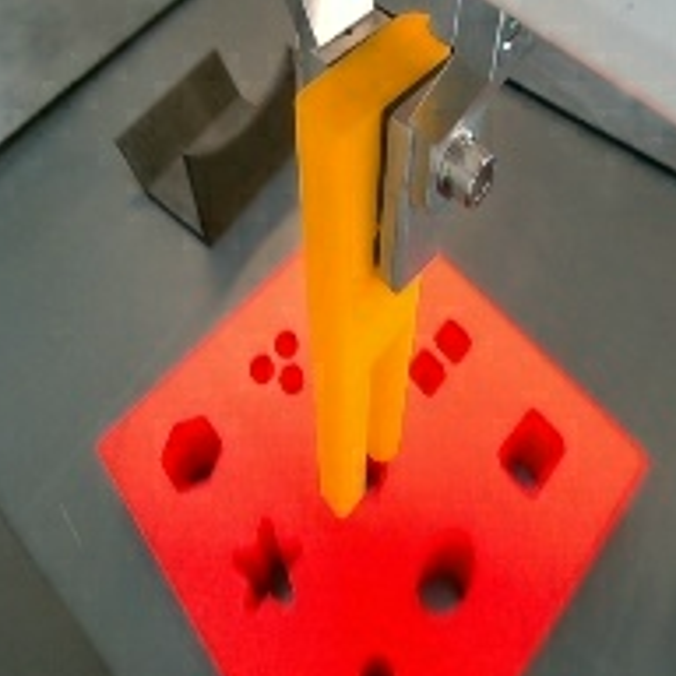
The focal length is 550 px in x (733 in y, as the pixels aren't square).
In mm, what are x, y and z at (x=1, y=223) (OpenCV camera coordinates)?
(-294, -75, 481)

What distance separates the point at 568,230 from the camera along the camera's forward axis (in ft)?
1.48

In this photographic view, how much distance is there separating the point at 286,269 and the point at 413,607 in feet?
0.61

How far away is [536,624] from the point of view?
0.27 m

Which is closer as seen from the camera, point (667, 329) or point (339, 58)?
point (339, 58)

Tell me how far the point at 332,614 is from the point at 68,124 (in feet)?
1.47

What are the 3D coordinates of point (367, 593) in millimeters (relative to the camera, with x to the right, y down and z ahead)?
(15, 99, 284)

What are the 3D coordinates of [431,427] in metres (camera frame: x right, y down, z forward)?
(0.055, 0.039, 0.323)

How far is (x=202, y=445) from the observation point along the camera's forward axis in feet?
1.15

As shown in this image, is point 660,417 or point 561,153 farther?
point 561,153

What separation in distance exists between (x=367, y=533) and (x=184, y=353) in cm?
18.8

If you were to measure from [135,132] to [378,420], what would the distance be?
14.25 inches

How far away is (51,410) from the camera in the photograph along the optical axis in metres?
0.40

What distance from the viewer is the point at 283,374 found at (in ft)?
1.13

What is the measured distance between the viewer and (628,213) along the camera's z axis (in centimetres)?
45.6

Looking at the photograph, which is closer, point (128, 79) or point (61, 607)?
point (61, 607)

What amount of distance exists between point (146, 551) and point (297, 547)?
0.11 m

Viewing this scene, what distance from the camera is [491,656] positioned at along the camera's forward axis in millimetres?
268

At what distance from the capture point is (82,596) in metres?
0.34

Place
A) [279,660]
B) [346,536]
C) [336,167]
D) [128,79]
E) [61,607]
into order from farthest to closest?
1. [128,79]
2. [61,607]
3. [346,536]
4. [279,660]
5. [336,167]

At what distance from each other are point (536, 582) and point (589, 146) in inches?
13.04

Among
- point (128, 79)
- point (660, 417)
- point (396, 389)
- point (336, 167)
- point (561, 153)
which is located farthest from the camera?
point (128, 79)

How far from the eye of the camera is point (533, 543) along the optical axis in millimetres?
291
